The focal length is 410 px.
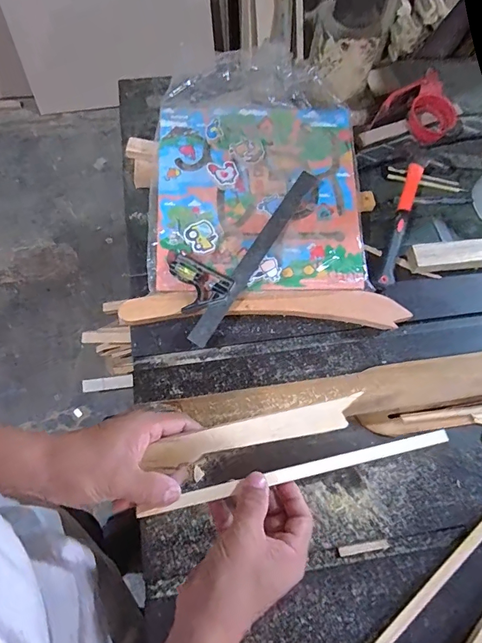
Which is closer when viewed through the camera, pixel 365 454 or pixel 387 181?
pixel 365 454

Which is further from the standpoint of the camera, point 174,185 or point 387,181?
point 387,181

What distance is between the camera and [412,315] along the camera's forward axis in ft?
1.90

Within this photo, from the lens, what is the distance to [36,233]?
5.200 ft

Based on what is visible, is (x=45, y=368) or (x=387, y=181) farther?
(x=45, y=368)

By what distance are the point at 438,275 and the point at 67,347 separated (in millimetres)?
1236

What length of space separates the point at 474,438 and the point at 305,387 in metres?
0.23

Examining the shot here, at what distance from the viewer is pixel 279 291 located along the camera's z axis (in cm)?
57.9

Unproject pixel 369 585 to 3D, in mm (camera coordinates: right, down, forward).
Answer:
(147, 302, 472)

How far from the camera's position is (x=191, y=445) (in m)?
0.39

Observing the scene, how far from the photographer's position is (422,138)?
2.315ft

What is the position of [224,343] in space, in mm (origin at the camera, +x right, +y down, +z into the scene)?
(-23, 31, 576)

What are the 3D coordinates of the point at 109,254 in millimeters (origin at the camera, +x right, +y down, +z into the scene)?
(-503, -255, 1573)

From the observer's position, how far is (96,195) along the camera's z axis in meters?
1.62

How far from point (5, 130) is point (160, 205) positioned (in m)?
1.62

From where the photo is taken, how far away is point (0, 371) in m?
1.44

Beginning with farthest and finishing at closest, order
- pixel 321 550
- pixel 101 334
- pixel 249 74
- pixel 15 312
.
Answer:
pixel 15 312, pixel 101 334, pixel 249 74, pixel 321 550

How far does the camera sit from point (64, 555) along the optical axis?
442 millimetres

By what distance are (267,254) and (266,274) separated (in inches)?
1.11

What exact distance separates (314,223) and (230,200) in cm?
12.8

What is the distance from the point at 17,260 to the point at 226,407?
1.39 m

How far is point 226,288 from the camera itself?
562 mm

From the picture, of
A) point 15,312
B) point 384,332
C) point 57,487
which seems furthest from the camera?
point 15,312
